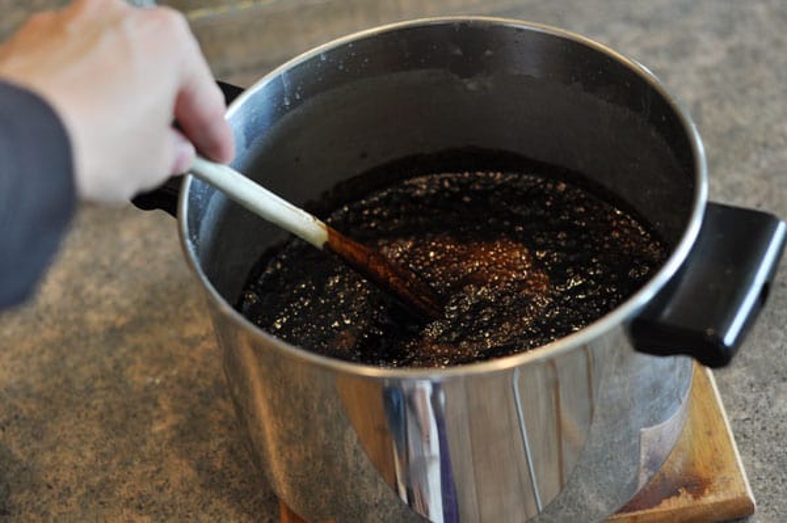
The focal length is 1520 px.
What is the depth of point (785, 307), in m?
0.923
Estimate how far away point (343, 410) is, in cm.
69.7
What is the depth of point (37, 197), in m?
0.610
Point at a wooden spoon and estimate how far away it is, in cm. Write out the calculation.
Location: (324, 239)
Opposite edges: (196, 160), (442, 307)
Apparent size = sqrt((442 - 196)**2 + (307 - 160)**2) = 287 px
Physical size ~ 15.3 cm
Depth = focal length * physical size / apparent size = 1520 * 15.3 / 287 = 81.0 cm
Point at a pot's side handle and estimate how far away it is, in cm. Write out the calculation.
Location: (714, 287)
Opposite edges: (665, 354), (769, 214)
Apparent size = sqrt((769 - 665)**2 + (354 - 214)**2) = 174 px
Physical size ~ 8.0 cm
Depth = focal length * physical size / apparent size = 1520 * 8.0 / 174 = 69.9 cm
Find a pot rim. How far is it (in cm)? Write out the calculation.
Location: (516, 358)
Opposite edges: (189, 260), (705, 189)
Apparent size = sqrt((705 - 189)**2 + (260 - 189)**2) = 521 px
Physical size ~ 23.0 cm
Depth = focal length * physical size / apparent size = 1520 * 23.0 / 521 = 67.1 cm
